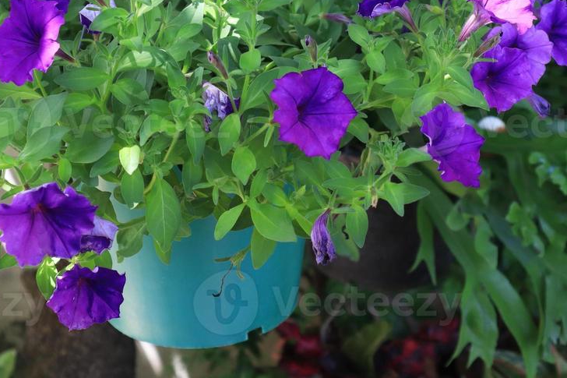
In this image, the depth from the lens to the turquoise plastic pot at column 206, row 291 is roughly 99.4 centimetres.
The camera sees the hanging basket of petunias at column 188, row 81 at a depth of 94.1 centimetres.
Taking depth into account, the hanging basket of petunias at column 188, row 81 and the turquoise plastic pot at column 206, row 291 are 16.8 centimetres apart.
